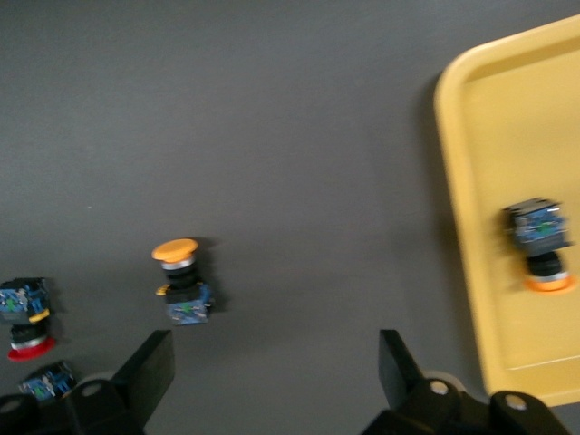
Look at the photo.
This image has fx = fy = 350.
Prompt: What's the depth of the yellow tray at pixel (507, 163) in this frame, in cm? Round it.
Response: 30cm

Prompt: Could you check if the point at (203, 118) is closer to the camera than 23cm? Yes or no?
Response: no

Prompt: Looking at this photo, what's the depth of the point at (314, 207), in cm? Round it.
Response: 33cm

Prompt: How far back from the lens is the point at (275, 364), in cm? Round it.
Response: 37cm

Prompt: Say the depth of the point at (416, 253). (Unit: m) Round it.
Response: 0.33m

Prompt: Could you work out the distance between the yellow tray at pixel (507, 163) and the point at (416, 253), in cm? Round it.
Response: 11cm

